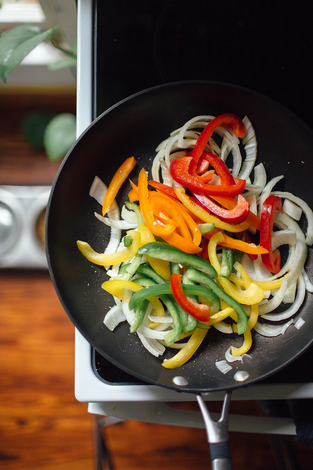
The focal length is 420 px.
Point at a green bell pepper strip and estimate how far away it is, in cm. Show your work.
Position in the image: (167, 292)
Edges: (132, 295), (243, 310)
Size in pixels = sqrt((243 - 132)^2 + (310 - 295)^2) = 112 px
Physical size: about 11.2 cm
Distance = focal length * physical size / size in pixels = 420 * 11.2 / 112 = 42.0 cm
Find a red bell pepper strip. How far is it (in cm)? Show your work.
Position in the image: (266, 233)
Edges: (269, 196), (271, 272)
Size in pixels = sqrt((271 - 269)^2 + (272 - 196)^2) = 76 px
Physical size: about 8.0 cm
Distance = focal length * physical size / size in pixels = 420 * 8.0 / 76 = 44.2 cm
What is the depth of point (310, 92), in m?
0.461
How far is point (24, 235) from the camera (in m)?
0.649
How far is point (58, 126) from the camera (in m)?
0.552
